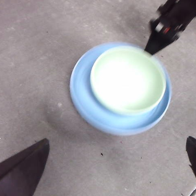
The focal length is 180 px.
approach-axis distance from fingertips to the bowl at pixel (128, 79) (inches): 10
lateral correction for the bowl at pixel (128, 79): right
